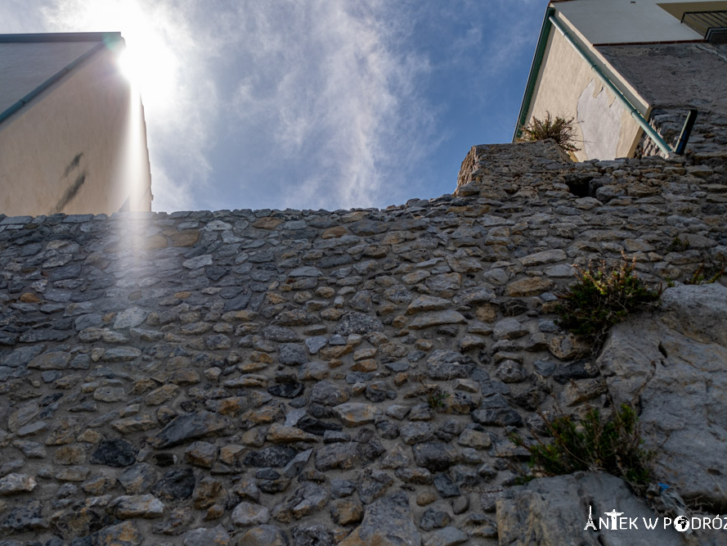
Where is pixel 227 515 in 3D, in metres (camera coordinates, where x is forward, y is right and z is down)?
(2.36, -0.64, 1.14)

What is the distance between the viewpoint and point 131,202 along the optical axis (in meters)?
8.29

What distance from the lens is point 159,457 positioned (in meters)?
2.63

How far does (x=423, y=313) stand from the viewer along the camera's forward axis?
3.38 meters

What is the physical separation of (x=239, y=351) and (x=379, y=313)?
0.96 metres

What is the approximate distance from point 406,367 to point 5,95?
6.09 m

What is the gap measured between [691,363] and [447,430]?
129 centimetres

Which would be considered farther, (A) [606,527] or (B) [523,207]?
(B) [523,207]

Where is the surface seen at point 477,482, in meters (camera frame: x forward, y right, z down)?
(2.40, 0.54, 0.98)

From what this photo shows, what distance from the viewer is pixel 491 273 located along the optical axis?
3.64 m

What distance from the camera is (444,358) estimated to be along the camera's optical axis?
9.99 feet

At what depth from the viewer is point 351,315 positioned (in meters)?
3.45

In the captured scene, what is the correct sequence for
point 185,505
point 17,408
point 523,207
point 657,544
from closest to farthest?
1. point 657,544
2. point 185,505
3. point 17,408
4. point 523,207

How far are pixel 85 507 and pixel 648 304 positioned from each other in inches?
125

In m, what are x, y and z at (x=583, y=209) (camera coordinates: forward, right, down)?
(4.12, 1.76, -0.50)

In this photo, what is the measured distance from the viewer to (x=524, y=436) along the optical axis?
260 cm

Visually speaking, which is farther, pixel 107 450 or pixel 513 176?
pixel 513 176

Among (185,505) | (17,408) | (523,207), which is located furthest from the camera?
(523,207)

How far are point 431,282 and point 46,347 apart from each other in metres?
2.67

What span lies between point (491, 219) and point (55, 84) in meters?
5.75

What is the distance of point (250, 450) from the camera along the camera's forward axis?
2.64 meters

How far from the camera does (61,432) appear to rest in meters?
2.78

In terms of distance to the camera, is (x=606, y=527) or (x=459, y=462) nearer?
(x=606, y=527)
